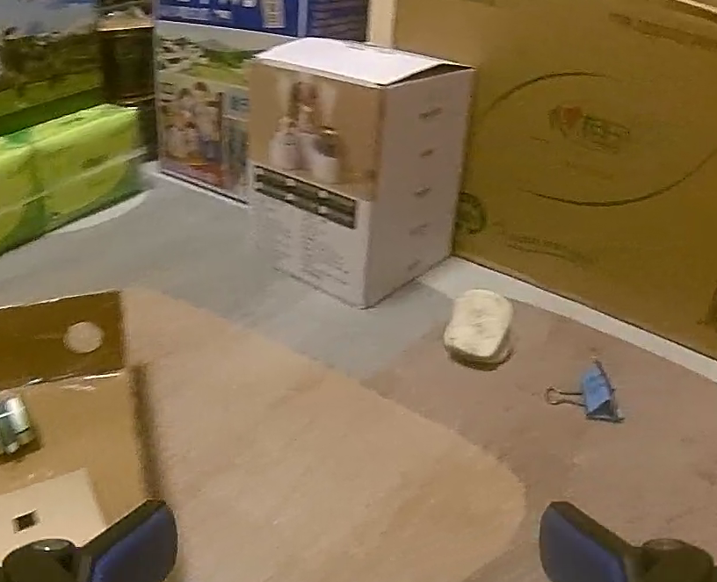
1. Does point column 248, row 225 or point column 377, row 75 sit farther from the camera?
point column 248, row 225
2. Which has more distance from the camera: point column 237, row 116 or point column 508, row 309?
point column 237, row 116
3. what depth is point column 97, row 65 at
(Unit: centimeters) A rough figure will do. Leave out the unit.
64
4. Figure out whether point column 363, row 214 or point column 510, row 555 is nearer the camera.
point column 510, row 555
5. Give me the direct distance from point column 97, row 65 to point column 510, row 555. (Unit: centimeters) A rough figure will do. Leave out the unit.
61
